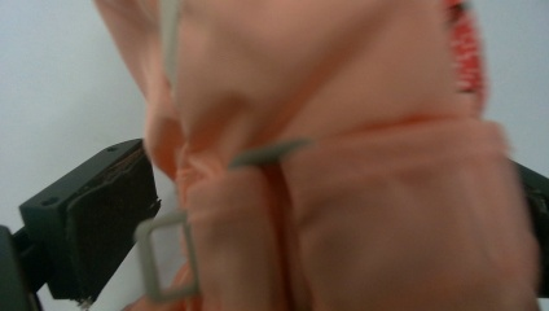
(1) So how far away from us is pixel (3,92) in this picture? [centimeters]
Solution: 12.3 cm
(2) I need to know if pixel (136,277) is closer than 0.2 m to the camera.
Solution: yep
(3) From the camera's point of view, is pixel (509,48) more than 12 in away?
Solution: nope
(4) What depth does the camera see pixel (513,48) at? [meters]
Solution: 0.148 m
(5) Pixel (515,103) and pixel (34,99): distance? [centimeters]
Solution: 23.1 cm
